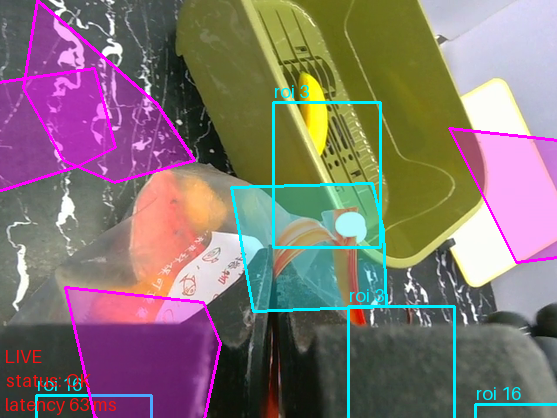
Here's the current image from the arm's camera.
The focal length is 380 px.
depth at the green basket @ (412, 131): 0.520 metres
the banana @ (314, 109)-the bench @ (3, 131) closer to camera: the bench
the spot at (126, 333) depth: 0.034 metres
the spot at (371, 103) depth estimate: 0.551 metres
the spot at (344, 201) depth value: 0.520 metres
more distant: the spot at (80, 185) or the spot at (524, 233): the spot at (524, 233)
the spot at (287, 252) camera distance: 0.129 metres
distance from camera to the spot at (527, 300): 0.714 metres
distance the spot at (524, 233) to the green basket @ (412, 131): 0.301 metres
